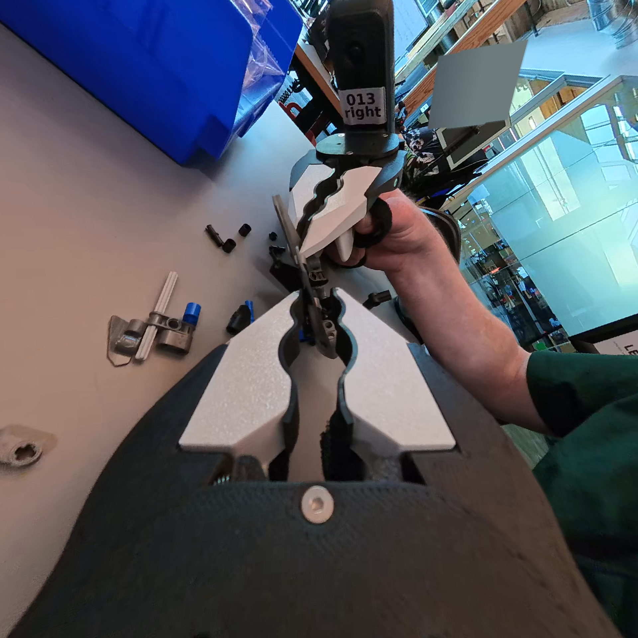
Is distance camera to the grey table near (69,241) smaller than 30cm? yes
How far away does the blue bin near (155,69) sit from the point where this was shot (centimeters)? 15.8
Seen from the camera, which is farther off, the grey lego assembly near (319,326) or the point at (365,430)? grey lego assembly near (319,326)
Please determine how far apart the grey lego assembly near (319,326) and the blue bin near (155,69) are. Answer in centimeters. 18.0
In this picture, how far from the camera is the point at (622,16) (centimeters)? 275.1
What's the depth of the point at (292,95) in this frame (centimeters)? 222.1
